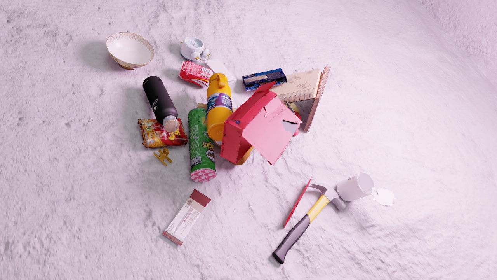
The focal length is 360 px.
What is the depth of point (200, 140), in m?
0.995
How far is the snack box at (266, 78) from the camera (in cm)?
128.6
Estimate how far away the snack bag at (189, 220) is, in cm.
91.8
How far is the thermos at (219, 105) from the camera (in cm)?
106.8
